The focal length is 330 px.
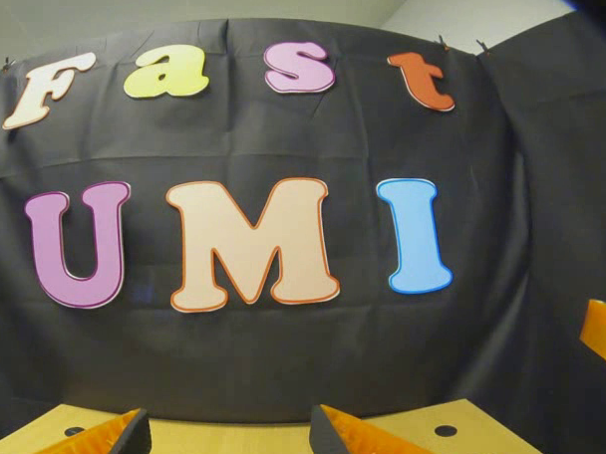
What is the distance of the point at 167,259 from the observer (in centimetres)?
55.3

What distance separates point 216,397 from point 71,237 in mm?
492

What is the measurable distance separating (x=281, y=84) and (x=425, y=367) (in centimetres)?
77.1

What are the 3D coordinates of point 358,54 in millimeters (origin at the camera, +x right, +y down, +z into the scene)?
(167, -502, 699)

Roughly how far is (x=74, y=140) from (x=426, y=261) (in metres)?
0.81

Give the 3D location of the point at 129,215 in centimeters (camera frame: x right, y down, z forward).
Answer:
(-33.0, -3.4, 54.8)

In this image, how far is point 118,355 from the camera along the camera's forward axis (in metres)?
0.52

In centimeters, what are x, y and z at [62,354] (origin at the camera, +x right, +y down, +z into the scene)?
(-52.5, 31.2, 50.2)

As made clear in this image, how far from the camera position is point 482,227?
673 millimetres

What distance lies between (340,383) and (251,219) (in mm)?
419

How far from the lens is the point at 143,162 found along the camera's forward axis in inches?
22.28

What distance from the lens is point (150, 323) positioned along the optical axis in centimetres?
53.8

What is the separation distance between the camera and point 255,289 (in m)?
0.57

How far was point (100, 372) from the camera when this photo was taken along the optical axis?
513 millimetres

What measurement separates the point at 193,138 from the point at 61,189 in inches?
12.35

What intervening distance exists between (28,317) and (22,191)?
1.116ft

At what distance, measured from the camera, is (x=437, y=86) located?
0.73 m

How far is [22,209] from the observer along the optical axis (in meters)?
0.52
